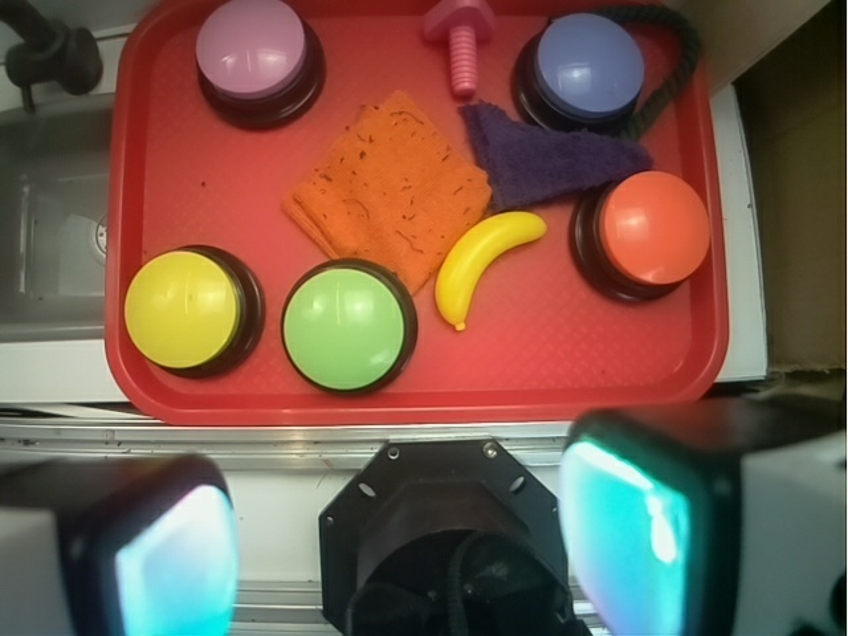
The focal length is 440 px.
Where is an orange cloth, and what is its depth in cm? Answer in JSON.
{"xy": [391, 192], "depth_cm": 27.7}
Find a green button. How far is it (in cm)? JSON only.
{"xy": [347, 325], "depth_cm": 25.4}
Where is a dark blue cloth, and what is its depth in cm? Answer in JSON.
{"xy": [550, 159], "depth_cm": 27.6}
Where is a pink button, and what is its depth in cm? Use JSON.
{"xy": [253, 51], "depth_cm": 26.6}
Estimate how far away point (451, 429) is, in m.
0.279
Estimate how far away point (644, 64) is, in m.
0.299
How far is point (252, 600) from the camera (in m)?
0.275
